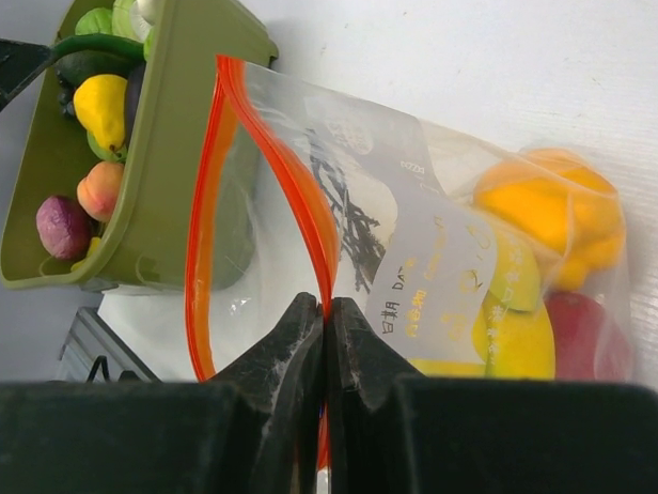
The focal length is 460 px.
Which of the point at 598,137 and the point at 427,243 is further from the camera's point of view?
the point at 598,137

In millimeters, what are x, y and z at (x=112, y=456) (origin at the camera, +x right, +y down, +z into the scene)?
(-15, 14, 31)

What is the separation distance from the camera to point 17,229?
1.770ft

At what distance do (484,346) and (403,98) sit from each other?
30.0cm

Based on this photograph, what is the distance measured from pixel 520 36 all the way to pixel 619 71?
3.37 inches

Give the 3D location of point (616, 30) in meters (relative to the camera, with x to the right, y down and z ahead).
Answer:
(0.207, -0.155, 0.326)

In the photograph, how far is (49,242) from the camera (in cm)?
51.5

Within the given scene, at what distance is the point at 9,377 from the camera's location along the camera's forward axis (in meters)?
0.68

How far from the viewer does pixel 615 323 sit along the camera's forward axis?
27.1 cm

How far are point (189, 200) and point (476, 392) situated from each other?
1.410 ft

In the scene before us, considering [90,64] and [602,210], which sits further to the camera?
[90,64]

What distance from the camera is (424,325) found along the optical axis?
0.18 meters

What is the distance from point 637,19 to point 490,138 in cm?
12.3

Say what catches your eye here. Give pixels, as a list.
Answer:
- red zipper (202, 207)

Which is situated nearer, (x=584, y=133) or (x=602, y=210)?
(x=602, y=210)

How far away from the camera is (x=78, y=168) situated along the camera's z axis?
0.60 m

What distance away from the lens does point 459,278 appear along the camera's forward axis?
18.9 centimetres

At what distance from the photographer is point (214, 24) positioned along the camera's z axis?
1.535ft
